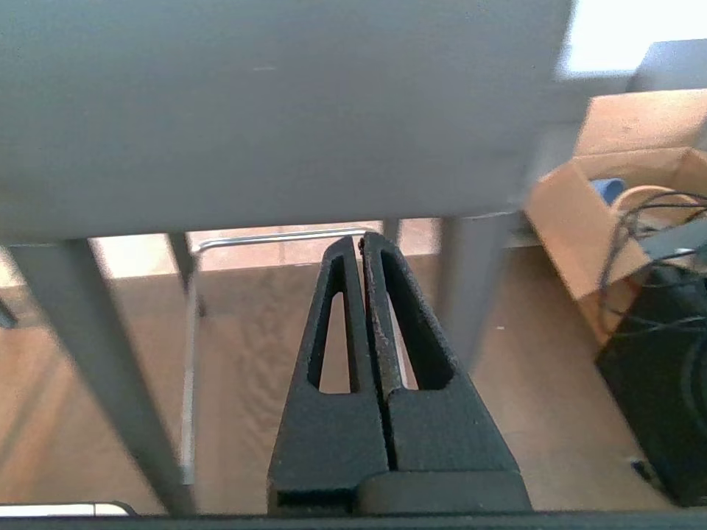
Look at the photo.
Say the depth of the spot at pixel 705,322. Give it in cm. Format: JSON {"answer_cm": 62.8}
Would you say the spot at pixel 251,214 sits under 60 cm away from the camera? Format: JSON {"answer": true}
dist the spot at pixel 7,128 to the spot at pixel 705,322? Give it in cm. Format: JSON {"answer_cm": 76.1}
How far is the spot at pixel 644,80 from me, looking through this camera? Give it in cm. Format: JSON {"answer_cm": 120.4}
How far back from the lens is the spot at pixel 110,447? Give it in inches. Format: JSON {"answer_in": 29.6}
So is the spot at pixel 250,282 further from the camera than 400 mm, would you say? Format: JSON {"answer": true}
